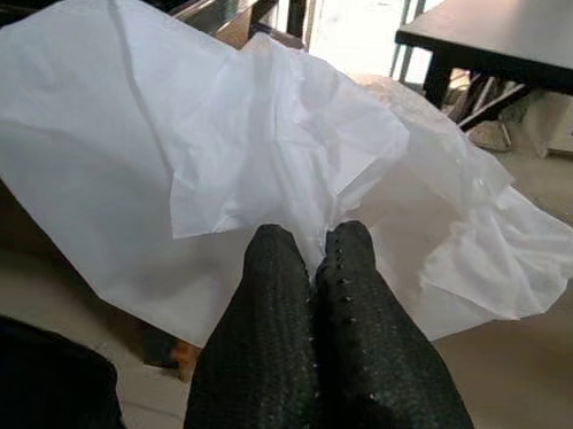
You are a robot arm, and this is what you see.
Prompt: Report the depth value at point column 178, row 307. In cm, please. Digits only.
Response: 12.7

Prompt: camera distance: the crumpled white paper at column 192, row 146 less than point column 533, row 252?
Response: Yes.

Prompt: How far does the camera sit from point column 167, row 326? In cm, please. Digits only.
Response: 13.5

Prompt: So how far away from us is point column 423, row 348 in this picture? In cm, please. Digits only.
Response: 6.3

Prompt: I wonder if point column 107, row 235 is further away from the camera than point column 270, row 293.
Response: Yes.

